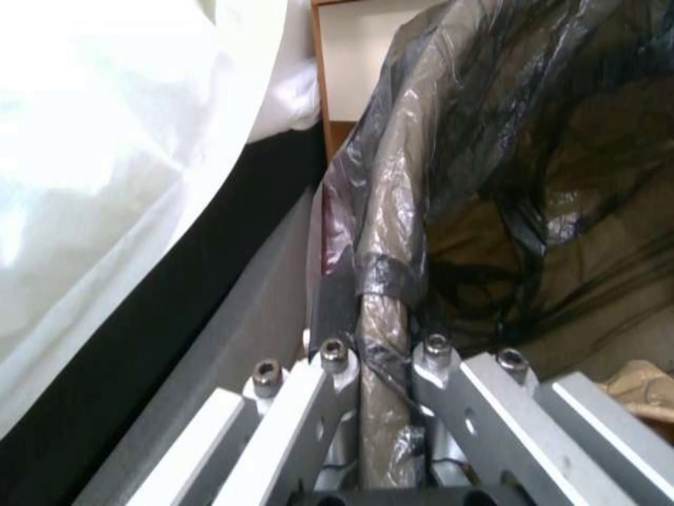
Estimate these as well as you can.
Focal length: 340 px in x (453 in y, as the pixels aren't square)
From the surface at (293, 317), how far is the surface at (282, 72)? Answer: ~31.0 cm
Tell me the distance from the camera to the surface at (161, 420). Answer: Depth: 38.4 cm.
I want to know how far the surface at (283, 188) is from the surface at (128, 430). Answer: I get 33.8 cm.
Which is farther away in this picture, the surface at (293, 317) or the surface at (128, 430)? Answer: I'd go with the surface at (293, 317).
